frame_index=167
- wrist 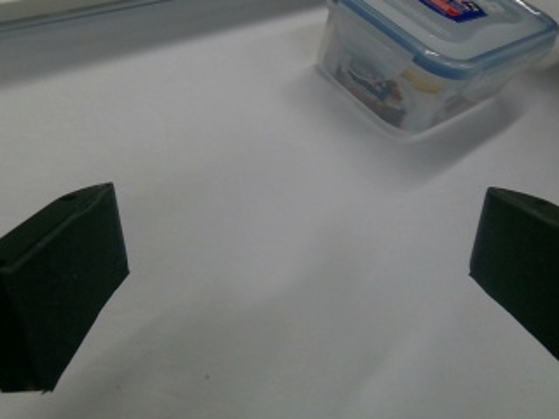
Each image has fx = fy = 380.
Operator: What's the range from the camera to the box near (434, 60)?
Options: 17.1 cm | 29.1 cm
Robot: 17.1 cm
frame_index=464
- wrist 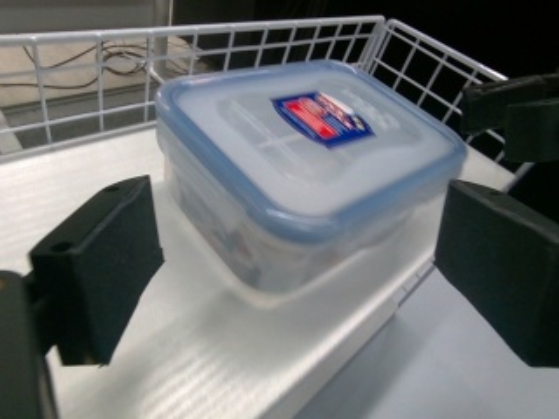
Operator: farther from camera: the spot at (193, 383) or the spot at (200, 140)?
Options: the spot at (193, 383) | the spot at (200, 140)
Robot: the spot at (200, 140)
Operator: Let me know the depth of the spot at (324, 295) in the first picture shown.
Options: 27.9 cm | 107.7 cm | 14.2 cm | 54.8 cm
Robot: 14.2 cm
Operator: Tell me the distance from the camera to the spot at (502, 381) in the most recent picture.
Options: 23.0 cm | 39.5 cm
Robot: 39.5 cm
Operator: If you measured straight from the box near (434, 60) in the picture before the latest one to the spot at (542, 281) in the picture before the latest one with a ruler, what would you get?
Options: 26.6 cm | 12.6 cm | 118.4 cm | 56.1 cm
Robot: 12.6 cm
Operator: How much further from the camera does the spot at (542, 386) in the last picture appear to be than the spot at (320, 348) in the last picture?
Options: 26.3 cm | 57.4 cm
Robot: 26.3 cm
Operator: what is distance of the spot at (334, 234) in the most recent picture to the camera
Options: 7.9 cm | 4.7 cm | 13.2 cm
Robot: 13.2 cm
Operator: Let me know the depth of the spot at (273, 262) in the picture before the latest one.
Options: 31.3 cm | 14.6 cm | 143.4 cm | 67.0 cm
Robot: 14.6 cm
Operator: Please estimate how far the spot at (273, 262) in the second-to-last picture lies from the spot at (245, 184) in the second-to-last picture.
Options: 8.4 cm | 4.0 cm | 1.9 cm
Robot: 4.0 cm
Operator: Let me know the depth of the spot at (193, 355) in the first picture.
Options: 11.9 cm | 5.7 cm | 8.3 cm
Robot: 11.9 cm
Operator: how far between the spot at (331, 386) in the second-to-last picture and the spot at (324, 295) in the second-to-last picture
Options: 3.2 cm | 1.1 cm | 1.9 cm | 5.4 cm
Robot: 3.2 cm
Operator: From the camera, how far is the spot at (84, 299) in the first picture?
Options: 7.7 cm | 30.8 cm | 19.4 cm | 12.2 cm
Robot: 7.7 cm
